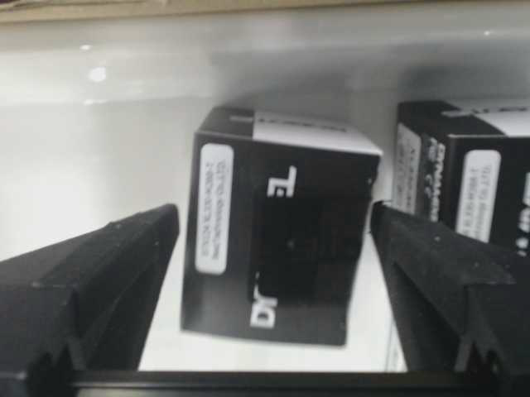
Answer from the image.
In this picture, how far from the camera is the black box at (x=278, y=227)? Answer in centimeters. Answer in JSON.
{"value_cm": 13.9}
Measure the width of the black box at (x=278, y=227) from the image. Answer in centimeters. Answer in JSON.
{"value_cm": 4.6}
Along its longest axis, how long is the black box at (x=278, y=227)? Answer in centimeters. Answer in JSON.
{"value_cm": 6.5}
